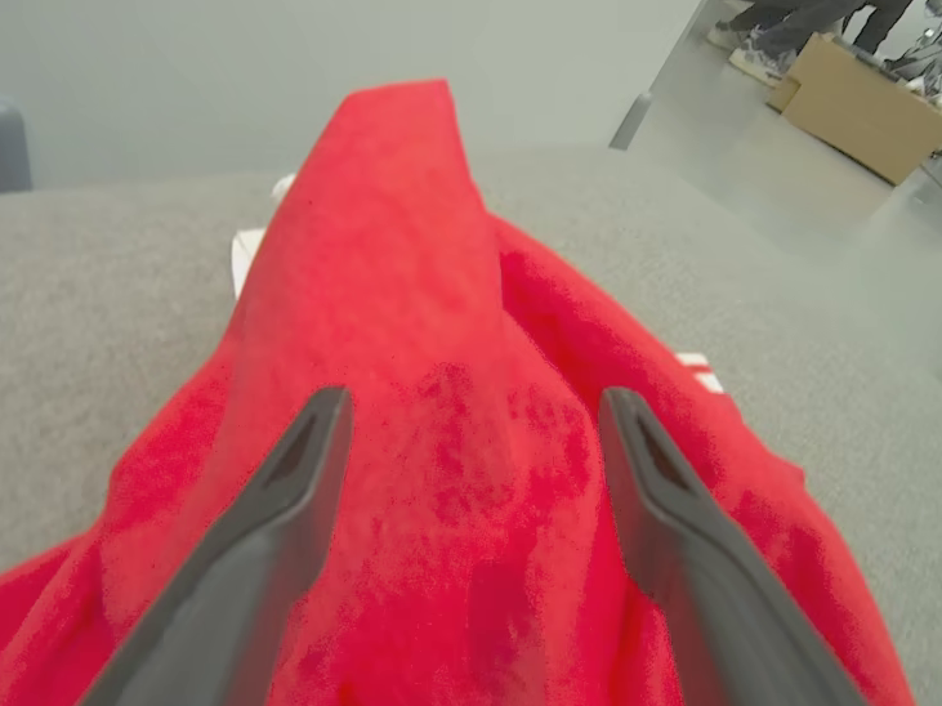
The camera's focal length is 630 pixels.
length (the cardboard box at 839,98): 0.6m.
